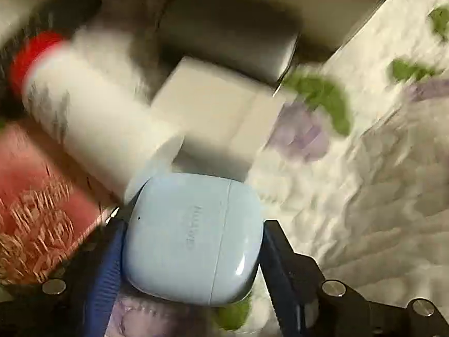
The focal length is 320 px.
Suppose the white red-capped bottle at [91, 107] is dragged straight away from the red patterned card at [14, 210]. Which way does it move in the camera's view, right or left?
Right
Which side of the frame, right or left, would you cut away to lose the red patterned card at [14, 210] while keeping the white red-capped bottle at [91, 107]?
Left
